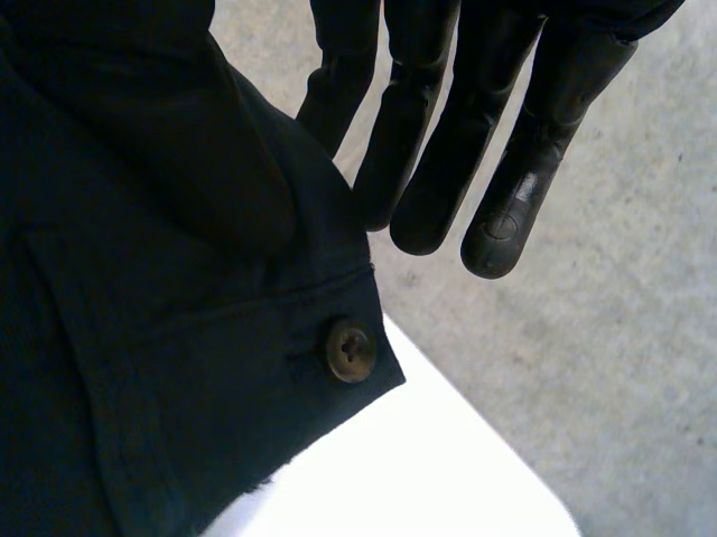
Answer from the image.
**I want to know how far the surface at (636, 299) is from the camera. In m, please.**
0.598

**Estimate depth: the surface at (617, 422). In m, please.**
0.628

**Looking at this photo, what's the depth of the surface at (615, 112)? In m, please.**
0.577

**Tell me if the surface at (328, 457) is nearer to the camera than 0.72 m. True or false?**
true

**Estimate how far the surface at (489, 285) lies from the surface at (328, 457) in the physical scene. In m, please.**
0.349

**Work out how far the surface at (291, 18) is from the camera's viewpoint. In m, please.**
0.723

**How far apart are the surface at (617, 422) and the surface at (494, 289) in real space, point to point? In m, please.**
0.255

**Where along the depth axis is the surface at (489, 285), counting from the camera? In m, please.**
0.669

